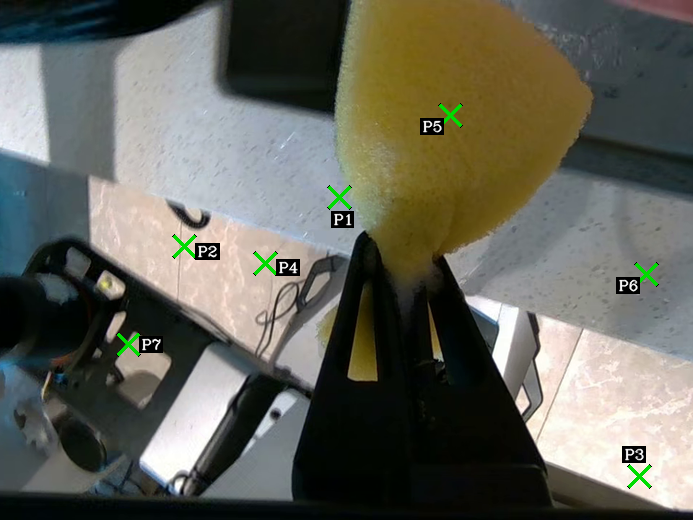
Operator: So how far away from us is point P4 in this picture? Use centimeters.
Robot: Around 147.6 cm
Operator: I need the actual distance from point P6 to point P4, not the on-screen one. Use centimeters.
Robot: Around 126.2 cm
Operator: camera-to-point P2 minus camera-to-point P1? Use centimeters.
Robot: Around 124.8 cm
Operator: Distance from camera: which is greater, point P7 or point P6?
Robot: Point P7
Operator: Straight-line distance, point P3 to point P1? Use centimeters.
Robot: Around 131.6 cm
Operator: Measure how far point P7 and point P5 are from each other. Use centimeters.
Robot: Around 48.4 cm
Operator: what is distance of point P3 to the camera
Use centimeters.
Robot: Around 122.1 cm
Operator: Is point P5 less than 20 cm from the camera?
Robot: Yep
